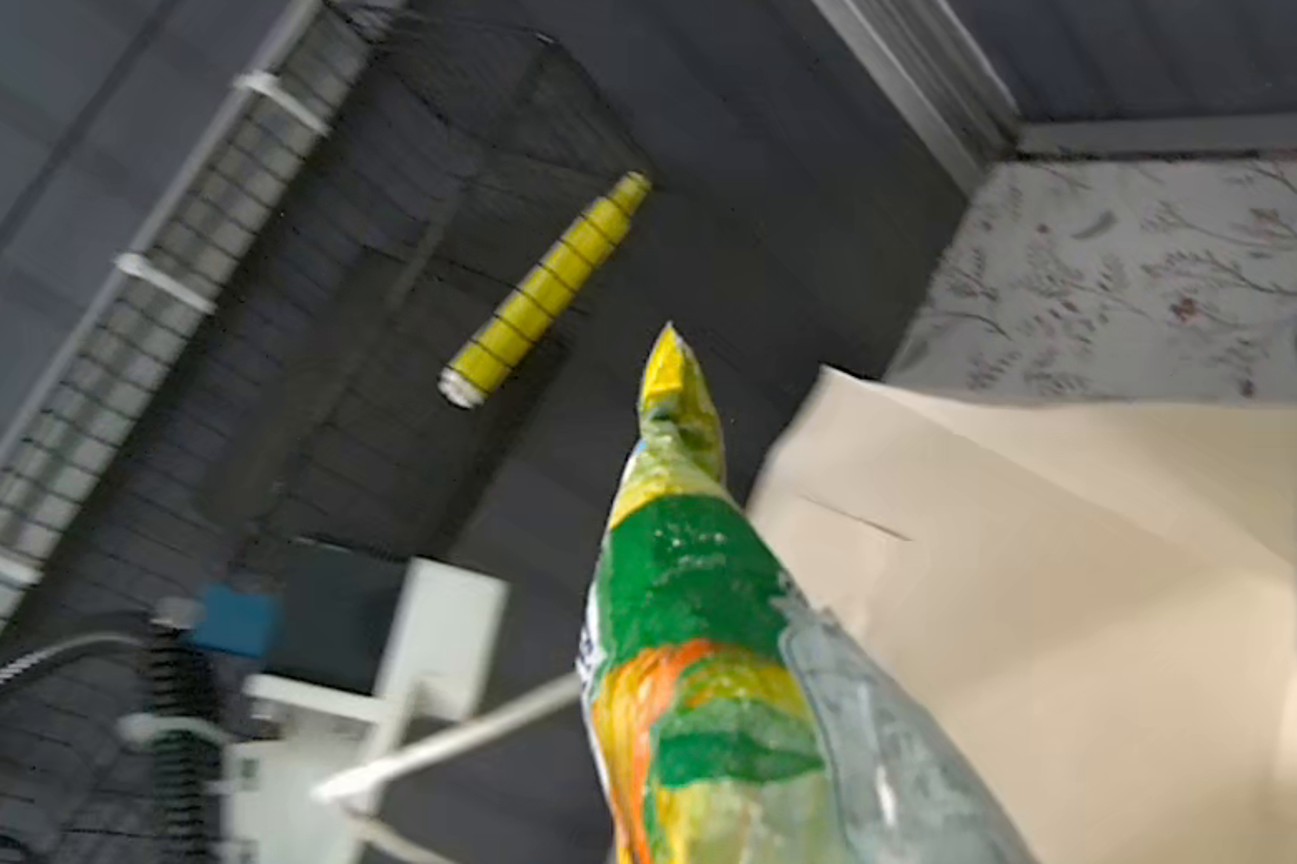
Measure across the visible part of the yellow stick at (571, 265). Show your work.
Actual span ≈ 12.0 cm
Opposite edges: (449, 403), (648, 179)
Apparent span = sqrt((648 - 449)^2 + (403 - 179)^2) = 300 px
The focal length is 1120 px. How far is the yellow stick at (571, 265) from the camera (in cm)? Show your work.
Depth = focal length * actual span / apparent span = 1120 * 12.0 / 300 = 44.8 cm
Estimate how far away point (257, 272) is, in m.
0.501
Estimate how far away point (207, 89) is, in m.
0.486
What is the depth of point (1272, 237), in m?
0.588
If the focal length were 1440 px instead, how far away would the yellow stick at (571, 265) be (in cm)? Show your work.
Depth = focal length * actual span / apparent span = 1440 * 12.0 / 300 = 57.6 cm
